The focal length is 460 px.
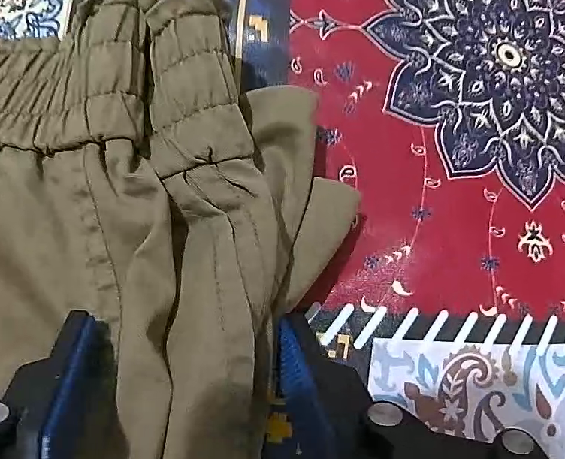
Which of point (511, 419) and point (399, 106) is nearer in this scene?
point (511, 419)

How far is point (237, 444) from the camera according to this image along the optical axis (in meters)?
0.10

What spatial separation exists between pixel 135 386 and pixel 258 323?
0.03 metres

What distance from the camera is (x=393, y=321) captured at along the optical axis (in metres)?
0.14

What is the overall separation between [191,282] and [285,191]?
37mm

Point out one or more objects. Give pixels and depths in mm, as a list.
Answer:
- patchwork bedspread [495, 77]: 162 mm

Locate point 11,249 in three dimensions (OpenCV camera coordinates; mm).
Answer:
(-77, 6, 118)

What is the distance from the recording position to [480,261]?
14.2 centimetres

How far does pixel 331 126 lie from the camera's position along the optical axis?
15.7 centimetres

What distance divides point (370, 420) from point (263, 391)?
0.04 meters

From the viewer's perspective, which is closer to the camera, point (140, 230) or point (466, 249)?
point (140, 230)

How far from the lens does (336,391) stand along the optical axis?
3.40 inches

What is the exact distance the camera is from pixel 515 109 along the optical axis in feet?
0.52

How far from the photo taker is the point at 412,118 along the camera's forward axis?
0.16m

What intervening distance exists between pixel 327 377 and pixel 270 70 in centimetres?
11.3

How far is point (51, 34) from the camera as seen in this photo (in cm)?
17.5

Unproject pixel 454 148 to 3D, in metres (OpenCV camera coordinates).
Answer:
(0.062, -0.028, 0.156)

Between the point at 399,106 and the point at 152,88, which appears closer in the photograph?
the point at 152,88
